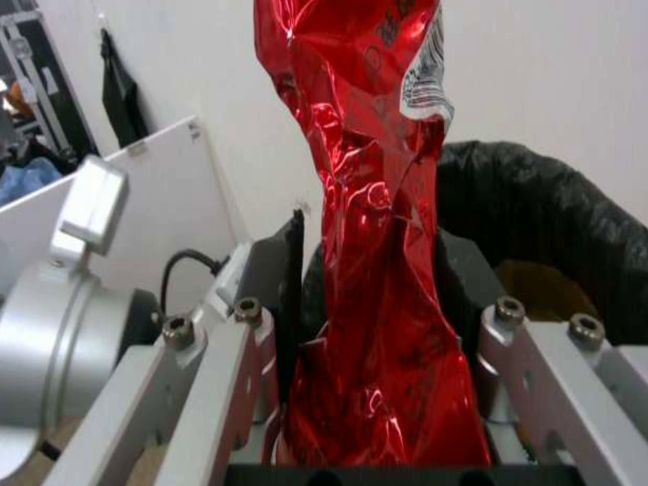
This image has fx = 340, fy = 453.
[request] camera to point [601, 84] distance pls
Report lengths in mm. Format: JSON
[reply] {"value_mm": 367}
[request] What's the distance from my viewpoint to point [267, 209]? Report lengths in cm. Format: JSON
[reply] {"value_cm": 93.7}
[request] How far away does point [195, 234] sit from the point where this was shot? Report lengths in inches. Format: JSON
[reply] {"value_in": 39.7}
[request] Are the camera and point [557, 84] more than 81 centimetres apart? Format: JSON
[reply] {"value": false}
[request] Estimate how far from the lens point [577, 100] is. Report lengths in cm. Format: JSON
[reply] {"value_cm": 38.7}
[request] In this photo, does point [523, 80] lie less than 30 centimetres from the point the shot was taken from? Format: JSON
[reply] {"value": false}
